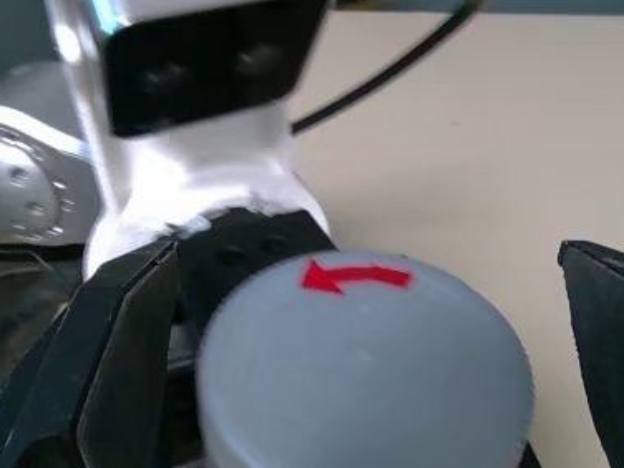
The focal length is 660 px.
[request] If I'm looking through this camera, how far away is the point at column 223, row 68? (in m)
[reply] 0.145
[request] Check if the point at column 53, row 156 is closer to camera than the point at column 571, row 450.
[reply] yes
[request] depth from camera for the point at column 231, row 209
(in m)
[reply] 0.176
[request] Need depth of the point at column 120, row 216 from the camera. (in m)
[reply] 0.178
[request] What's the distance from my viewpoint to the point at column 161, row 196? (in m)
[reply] 0.175
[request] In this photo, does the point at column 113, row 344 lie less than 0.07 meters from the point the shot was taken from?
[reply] no
